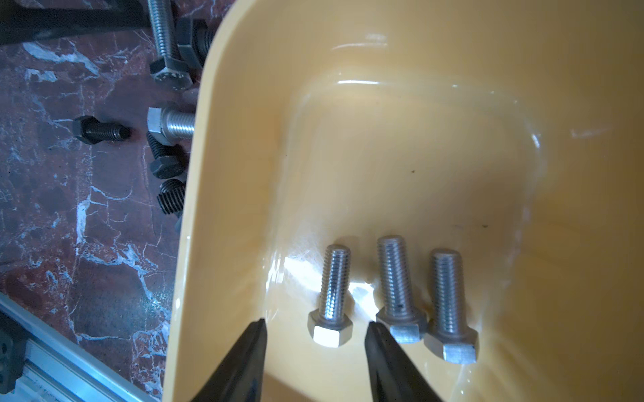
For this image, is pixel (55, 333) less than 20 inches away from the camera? Yep
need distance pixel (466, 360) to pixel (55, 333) Around 13.5 inches
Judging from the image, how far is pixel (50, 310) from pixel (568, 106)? Around 15.8 inches
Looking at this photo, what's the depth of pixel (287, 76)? Around 4.6 inches
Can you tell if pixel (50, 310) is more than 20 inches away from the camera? Nope
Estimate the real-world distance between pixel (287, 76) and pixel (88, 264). Around 9.1 inches
